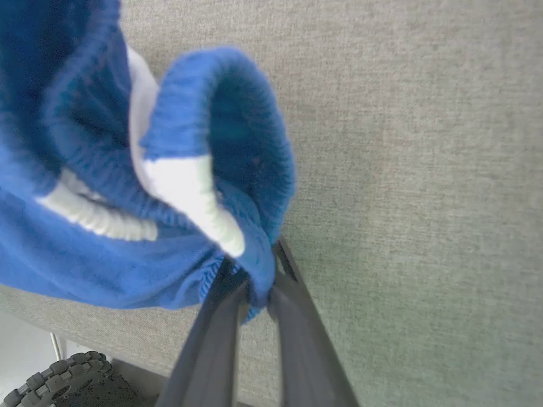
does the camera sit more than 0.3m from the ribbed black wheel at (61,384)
Yep
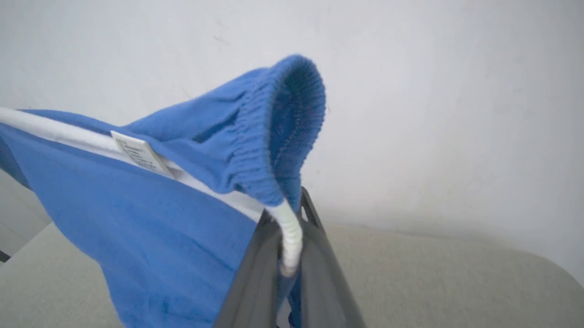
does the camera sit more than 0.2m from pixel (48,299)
Yep
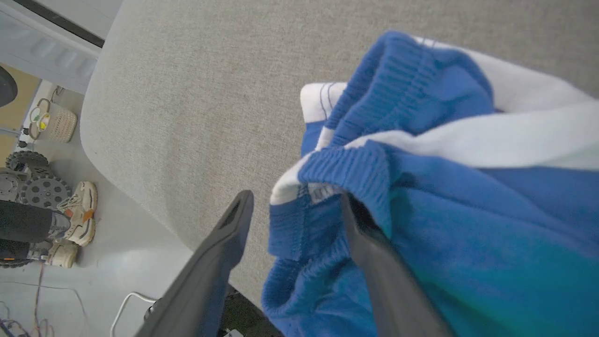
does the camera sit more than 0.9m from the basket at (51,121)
Yep
